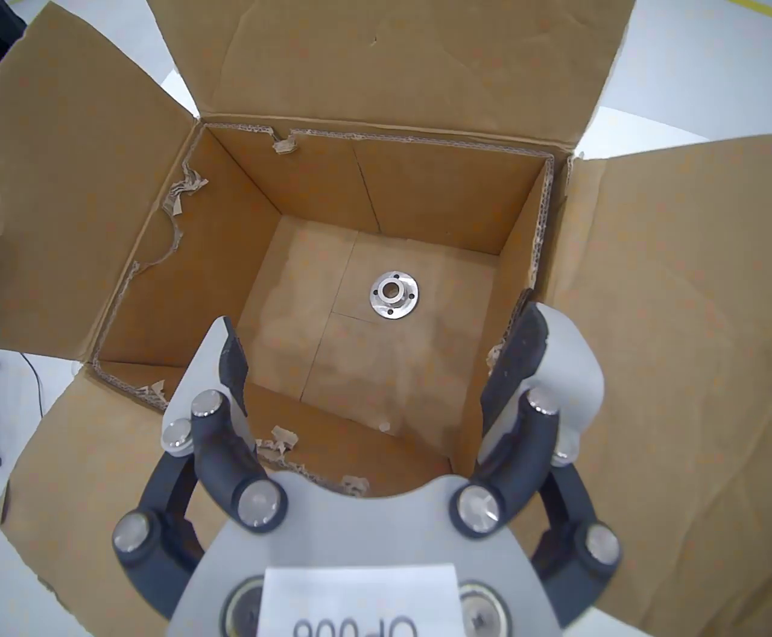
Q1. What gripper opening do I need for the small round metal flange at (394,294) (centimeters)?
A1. 5.6 centimeters.

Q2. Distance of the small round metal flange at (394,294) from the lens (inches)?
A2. 13.2 inches.

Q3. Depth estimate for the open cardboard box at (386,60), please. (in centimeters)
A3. 16.6 centimeters.

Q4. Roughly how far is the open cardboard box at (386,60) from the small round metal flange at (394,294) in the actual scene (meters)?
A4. 0.215 meters.

